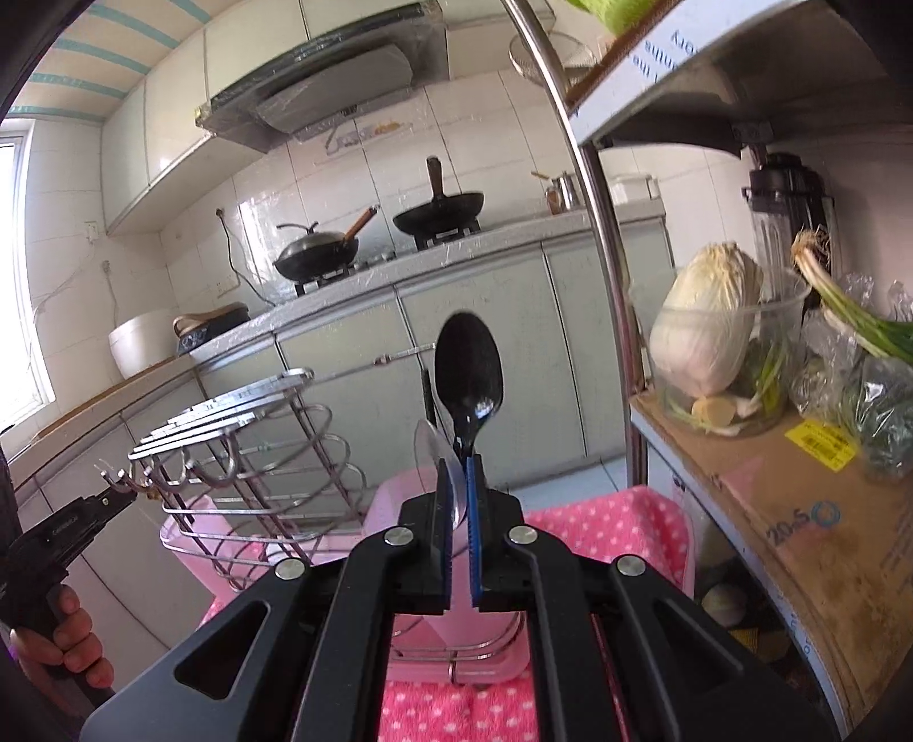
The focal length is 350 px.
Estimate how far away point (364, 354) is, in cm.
94.7
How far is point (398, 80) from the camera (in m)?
1.019
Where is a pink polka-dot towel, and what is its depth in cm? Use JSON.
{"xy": [632, 521], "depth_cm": 27.0}
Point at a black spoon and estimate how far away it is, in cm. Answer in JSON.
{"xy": [467, 362], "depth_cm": 16.2}
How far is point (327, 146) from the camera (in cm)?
122.0
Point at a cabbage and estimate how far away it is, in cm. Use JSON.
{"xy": [699, 338], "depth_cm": 28.4}
